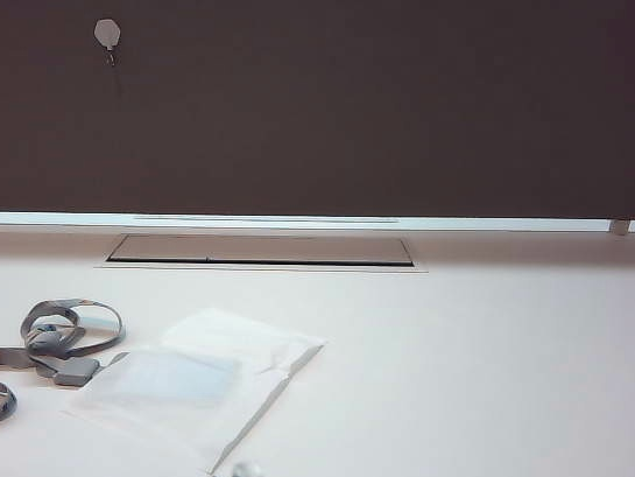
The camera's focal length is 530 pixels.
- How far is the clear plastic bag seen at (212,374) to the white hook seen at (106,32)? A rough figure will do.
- Approx. 0.46 m.
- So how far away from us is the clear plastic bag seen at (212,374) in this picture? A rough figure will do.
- Approx. 0.42 m.
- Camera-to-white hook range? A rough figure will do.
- Approx. 0.65 m.
